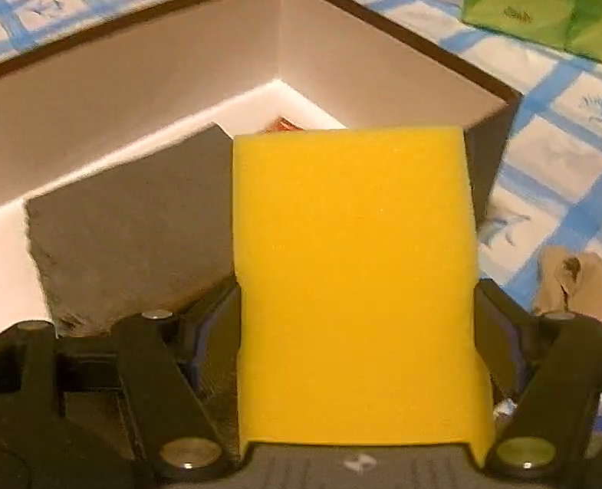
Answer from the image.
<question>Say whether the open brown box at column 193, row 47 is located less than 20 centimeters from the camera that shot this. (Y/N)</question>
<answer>N</answer>
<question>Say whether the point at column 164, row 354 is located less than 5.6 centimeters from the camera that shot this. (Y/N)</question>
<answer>N</answer>
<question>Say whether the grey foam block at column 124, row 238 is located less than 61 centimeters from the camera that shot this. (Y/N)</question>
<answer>Y</answer>
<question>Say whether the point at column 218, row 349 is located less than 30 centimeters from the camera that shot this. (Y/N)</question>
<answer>Y</answer>
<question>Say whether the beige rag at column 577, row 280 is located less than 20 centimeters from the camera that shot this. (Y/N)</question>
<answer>N</answer>
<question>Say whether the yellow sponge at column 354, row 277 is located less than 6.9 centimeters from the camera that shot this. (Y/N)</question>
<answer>N</answer>
